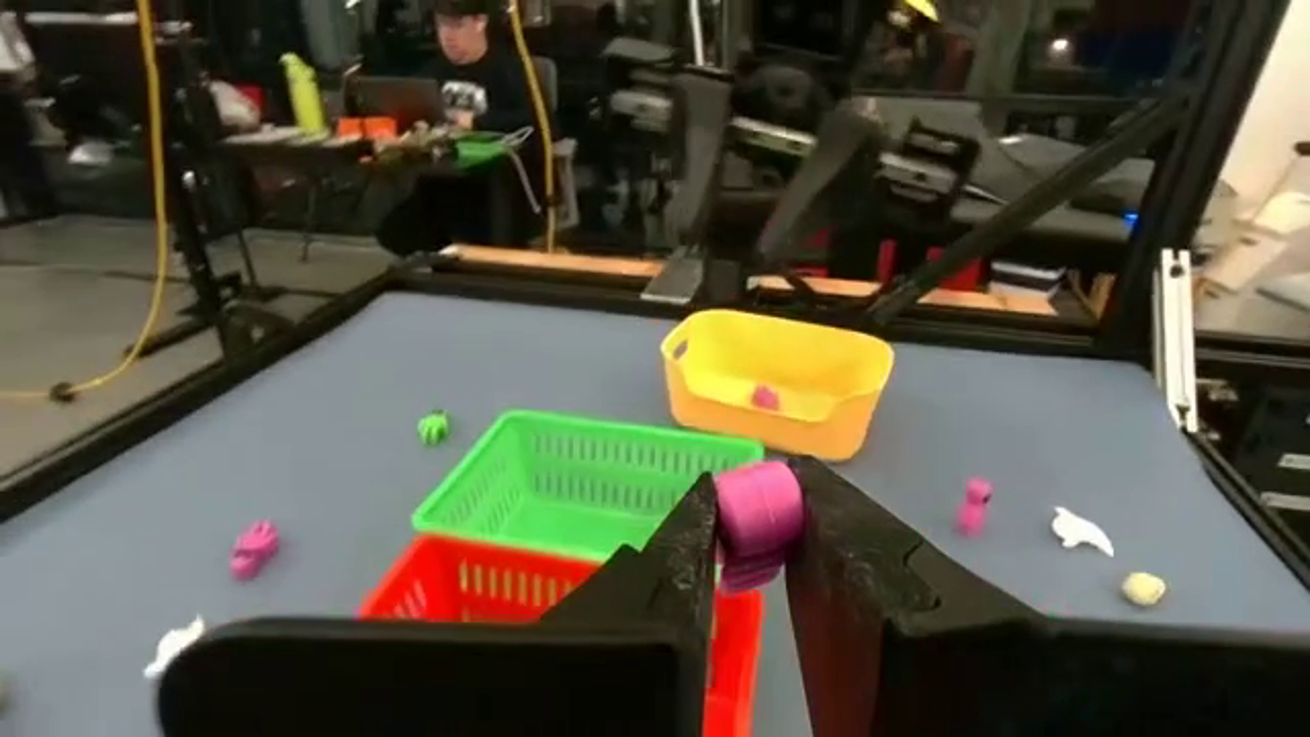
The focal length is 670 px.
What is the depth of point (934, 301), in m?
0.69
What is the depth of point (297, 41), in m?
3.24
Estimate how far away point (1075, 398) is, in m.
0.54
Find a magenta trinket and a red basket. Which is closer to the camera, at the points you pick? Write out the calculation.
Magenta trinket: at (762, 508), depth ~ 10.0 cm
Red basket: at (492, 584), depth ~ 29.5 cm
Comparison: 10.0 < 29.5
Closer to the camera: magenta trinket
